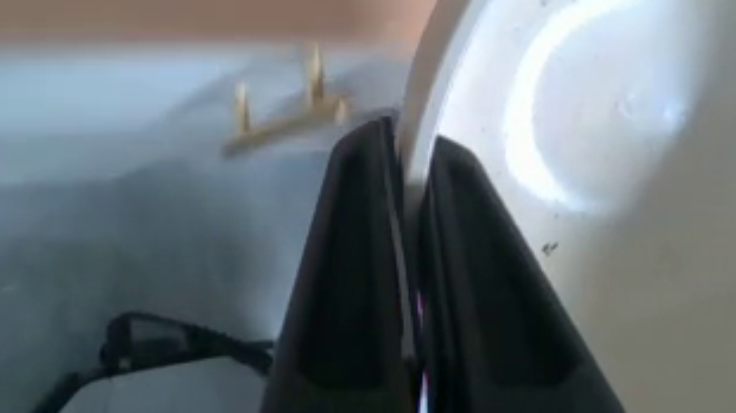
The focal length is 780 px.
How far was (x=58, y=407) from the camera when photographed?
2.544 ft

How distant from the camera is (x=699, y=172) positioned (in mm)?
166

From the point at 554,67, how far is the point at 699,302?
0.06 m

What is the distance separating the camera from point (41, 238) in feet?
2.82

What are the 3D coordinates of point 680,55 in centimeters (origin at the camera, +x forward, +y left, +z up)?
(15.6, -6.3, 3.1)

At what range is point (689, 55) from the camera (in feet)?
0.51

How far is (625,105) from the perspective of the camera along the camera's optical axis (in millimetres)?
157

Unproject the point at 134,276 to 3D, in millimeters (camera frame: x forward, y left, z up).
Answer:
(916, 282, -83)

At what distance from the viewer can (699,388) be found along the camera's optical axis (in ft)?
0.53

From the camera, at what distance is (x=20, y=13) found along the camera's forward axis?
178mm

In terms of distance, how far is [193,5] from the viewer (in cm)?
20.3

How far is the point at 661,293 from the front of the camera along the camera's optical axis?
16.7 centimetres

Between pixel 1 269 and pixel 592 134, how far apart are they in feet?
2.71

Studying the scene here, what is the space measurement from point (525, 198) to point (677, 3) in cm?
4.8

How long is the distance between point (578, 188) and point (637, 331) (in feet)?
0.11

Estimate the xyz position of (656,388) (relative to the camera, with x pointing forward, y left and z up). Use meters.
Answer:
(0.161, -0.060, -0.037)
